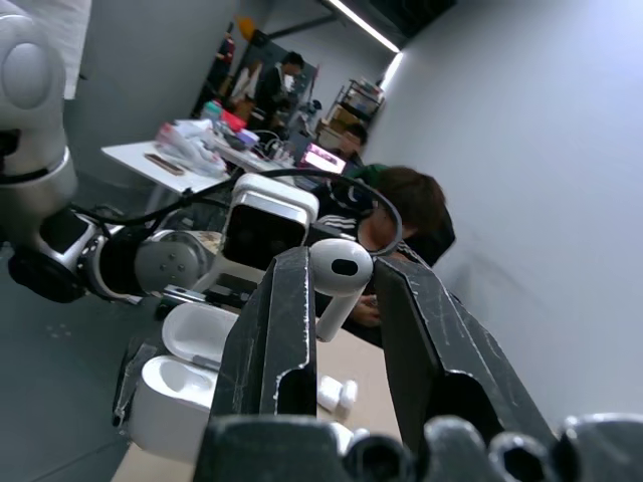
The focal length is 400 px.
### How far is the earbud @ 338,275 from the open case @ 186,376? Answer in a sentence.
It's about 6.7 cm.

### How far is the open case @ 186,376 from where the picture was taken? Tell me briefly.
Approximately 13.1 cm.

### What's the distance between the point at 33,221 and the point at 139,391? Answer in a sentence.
That's roughly 23.3 cm.

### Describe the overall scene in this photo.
A robot's dark gripper is in the foreground of a tilted indoor view, holding a white earbud above a light brown surface, with an open white case nearby. Part of a white robot arm is at the left, and a person with their head bent down sits behind the gripper. Further back are a white table with plastic bags and other items, a lit laptop screen, and more people.

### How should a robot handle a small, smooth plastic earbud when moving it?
Grip it gently but securely by its sides, so it doesn't slip or get crushed.

